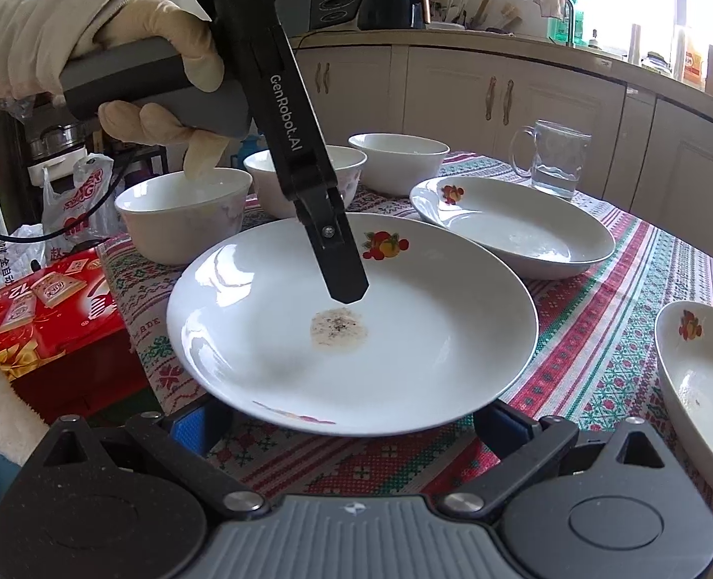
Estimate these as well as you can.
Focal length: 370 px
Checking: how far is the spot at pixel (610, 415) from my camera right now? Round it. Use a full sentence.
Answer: The photo places the spot at pixel (610, 415) at a depth of 15 cm.
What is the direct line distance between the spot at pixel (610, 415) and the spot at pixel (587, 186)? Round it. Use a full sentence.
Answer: Measured in 3D, the distance from the spot at pixel (610, 415) to the spot at pixel (587, 186) is 95 cm.
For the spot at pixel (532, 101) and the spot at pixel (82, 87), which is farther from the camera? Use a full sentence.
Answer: Looking at the spot at pixel (532, 101) and the spot at pixel (82, 87), the one further back is the spot at pixel (532, 101).
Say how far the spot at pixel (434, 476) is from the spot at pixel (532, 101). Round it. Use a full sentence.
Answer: From the spot at pixel (434, 476) to the spot at pixel (532, 101) it is 109 cm.
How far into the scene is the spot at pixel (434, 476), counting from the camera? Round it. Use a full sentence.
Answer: From the lens, the spot at pixel (434, 476) is about 13 cm away.
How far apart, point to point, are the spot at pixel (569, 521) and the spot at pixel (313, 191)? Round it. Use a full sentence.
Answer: The direct distance between the spot at pixel (569, 521) and the spot at pixel (313, 191) works out to 12 cm.
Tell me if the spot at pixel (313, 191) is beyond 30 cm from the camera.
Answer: no
